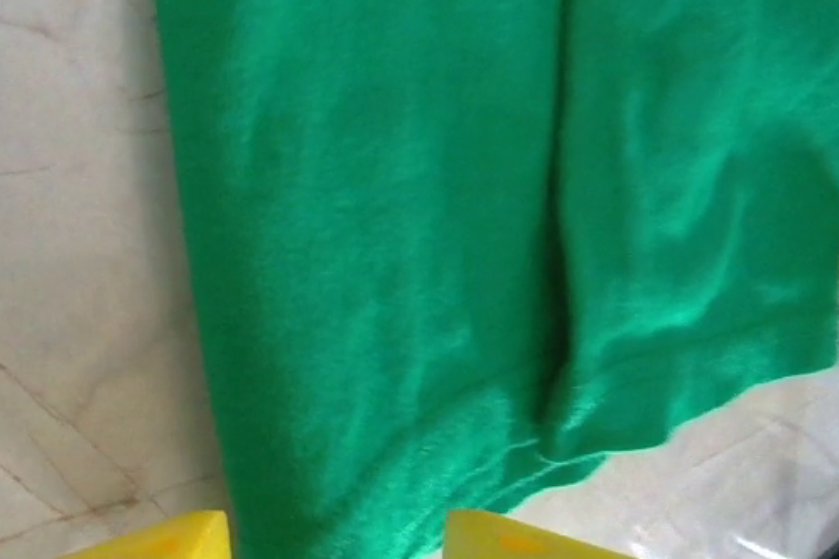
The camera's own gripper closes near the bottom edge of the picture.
1. What's the move from fingertips to the green t-shirt located at (476, 141), per gripper axis? No need to be exact. Answer in a sentence.
In gripper coordinates, the offset from the fingertips to the green t-shirt located at (476, 141) is 3 centimeters right, 5 centimeters up and 5 centimeters forward.
